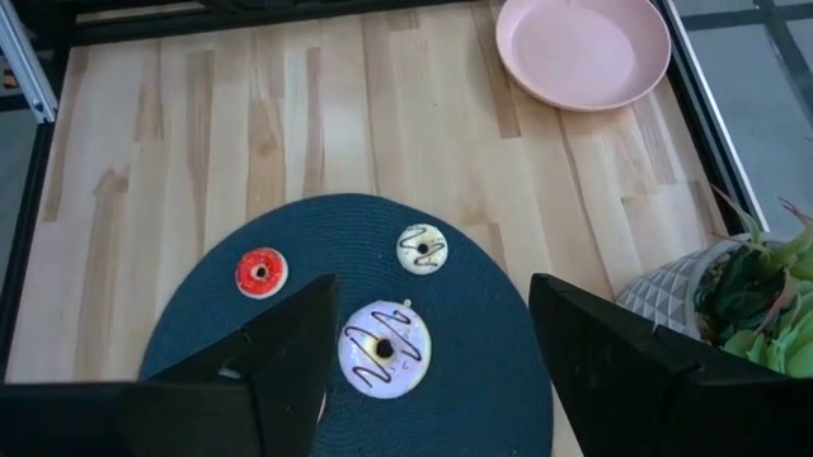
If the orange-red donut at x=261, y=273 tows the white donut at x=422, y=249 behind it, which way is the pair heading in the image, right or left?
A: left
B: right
A: left
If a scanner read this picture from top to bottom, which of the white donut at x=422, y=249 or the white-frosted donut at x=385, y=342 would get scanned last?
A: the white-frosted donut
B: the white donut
A: the white-frosted donut
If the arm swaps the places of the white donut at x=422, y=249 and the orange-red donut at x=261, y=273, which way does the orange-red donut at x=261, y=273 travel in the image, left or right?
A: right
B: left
A: right
